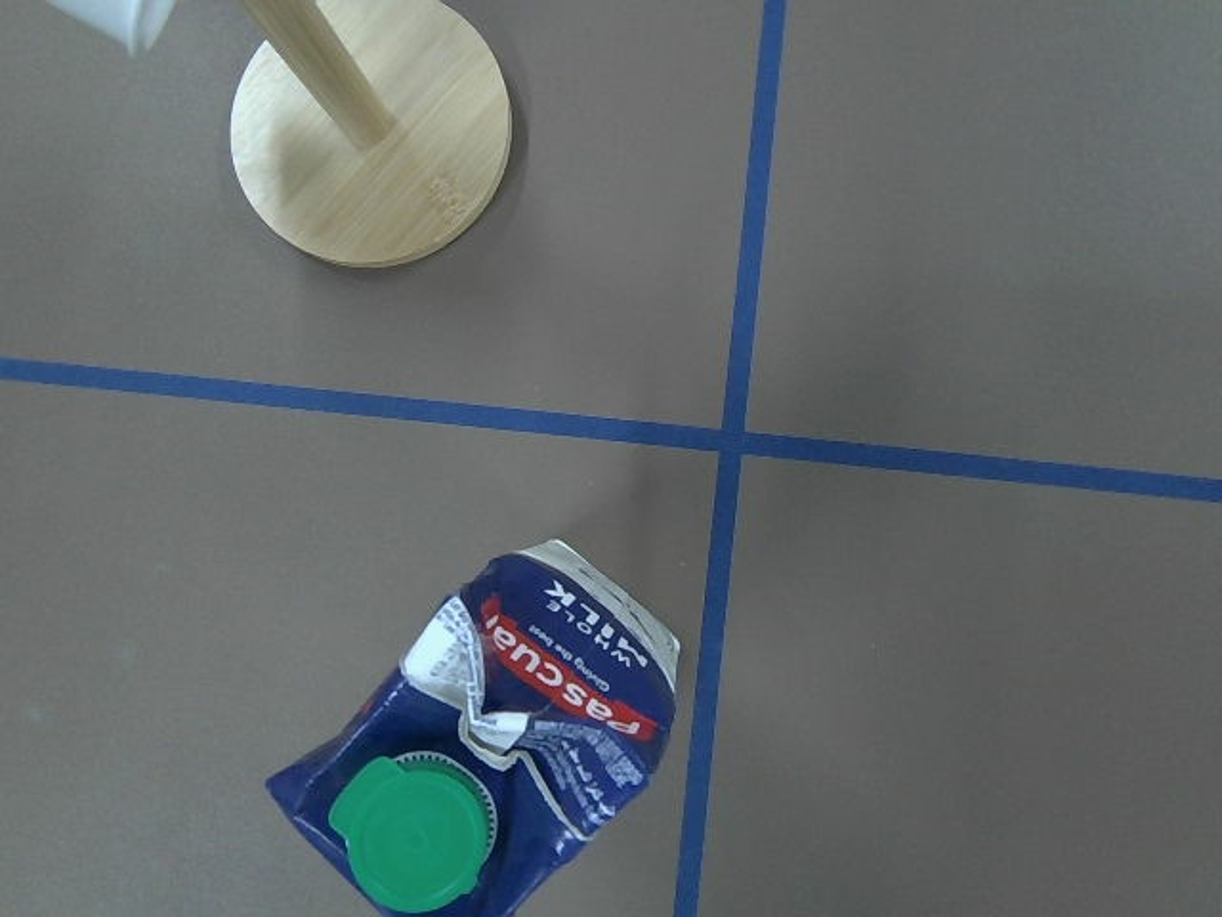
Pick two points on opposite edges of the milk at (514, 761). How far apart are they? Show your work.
Actual size ≈ 5.7 cm
Edges: (405, 655), (592, 838)
Apparent size = √((592 − 405)² + (838 − 655)²) = 262 px
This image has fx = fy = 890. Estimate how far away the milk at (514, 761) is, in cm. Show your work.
Distance from the camera = focal length × actual size ÷ apparent size = 890 × 5.7 ÷ 262 = 19.4 cm
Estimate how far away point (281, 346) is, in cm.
40.4
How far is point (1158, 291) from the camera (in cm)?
38.3
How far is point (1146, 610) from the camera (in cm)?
37.5
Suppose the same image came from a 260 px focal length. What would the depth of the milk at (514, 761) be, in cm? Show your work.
Distance from the camera = focal length × actual size ÷ apparent size = 260 × 5.7 ÷ 262 = 5.7 cm
